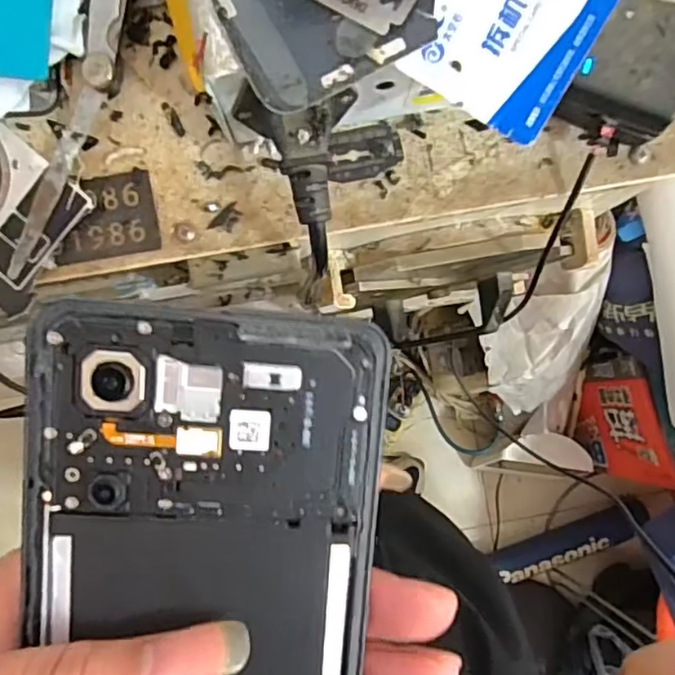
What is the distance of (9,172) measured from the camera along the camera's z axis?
280 millimetres

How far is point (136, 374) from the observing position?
0.433 ft

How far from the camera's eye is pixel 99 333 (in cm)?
13.2

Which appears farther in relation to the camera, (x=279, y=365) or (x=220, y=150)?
(x=220, y=150)

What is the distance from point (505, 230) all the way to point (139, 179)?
0.190 metres

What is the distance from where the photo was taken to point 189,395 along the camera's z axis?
0.134 metres

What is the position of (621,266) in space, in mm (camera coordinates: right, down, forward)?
(394, -94, 868)

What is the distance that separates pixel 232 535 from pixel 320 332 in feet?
0.161

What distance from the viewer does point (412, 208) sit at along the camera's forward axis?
28.8cm

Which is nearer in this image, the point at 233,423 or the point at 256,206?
the point at 233,423

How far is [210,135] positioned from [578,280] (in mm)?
638

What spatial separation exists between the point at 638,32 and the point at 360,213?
131mm

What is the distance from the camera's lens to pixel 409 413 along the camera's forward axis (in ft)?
4.173

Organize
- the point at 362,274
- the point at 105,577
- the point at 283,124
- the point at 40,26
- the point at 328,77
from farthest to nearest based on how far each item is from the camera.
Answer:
the point at 362,274 → the point at 40,26 → the point at 283,124 → the point at 328,77 → the point at 105,577

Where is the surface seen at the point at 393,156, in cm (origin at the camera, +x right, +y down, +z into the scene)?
(2.5, -7.9, 28.8)

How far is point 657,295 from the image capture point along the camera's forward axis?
0.830m

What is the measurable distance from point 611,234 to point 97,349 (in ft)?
2.548

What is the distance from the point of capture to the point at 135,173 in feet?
0.950

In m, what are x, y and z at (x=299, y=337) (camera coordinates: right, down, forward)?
(-0.008, 0.001, 0.135)

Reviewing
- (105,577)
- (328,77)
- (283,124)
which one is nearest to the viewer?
(105,577)

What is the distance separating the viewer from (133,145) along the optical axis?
29.0 centimetres

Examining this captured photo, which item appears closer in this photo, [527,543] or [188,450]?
[188,450]

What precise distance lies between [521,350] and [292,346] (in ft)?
2.778
